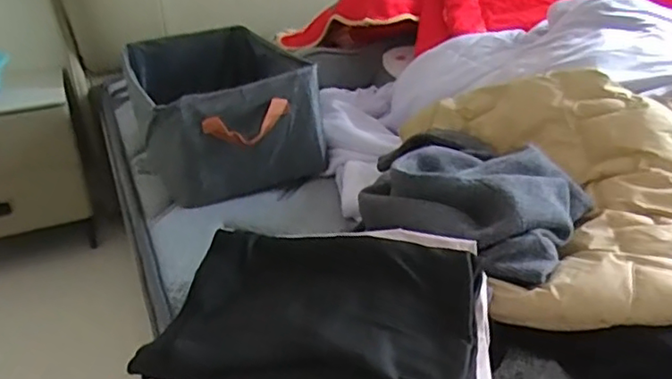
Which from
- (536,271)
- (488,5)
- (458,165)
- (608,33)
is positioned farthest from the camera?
(488,5)

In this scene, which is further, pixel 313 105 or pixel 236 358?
pixel 313 105

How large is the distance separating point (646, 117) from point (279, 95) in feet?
1.795

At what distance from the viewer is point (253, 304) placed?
0.573m

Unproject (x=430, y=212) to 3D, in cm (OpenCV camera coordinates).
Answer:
(10.4, 2.5, 68.5)

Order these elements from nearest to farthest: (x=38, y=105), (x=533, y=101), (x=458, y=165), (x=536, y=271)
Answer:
(x=536, y=271), (x=458, y=165), (x=533, y=101), (x=38, y=105)

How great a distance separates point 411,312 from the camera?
55.8cm

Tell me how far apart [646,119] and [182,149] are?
67.9 cm

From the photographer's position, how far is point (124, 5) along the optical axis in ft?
5.790

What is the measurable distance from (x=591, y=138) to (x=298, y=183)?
49.4 cm

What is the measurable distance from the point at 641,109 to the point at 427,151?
1.026 ft

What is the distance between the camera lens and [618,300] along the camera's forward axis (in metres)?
0.615

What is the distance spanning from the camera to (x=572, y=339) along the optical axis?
0.665 metres

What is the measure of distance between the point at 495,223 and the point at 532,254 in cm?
5.1

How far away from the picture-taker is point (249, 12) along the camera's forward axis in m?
1.984

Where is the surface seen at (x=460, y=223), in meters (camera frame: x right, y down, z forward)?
(0.133, 0.036, 0.663)

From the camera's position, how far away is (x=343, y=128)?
1161 mm

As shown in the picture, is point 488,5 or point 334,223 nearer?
point 334,223

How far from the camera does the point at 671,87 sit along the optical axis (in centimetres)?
90.9

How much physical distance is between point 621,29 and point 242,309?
31.57 inches

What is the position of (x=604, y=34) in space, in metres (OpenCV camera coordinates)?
(0.443, -0.256, 1.024)

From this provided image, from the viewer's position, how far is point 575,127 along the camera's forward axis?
844 millimetres

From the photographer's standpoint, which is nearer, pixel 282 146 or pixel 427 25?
pixel 282 146
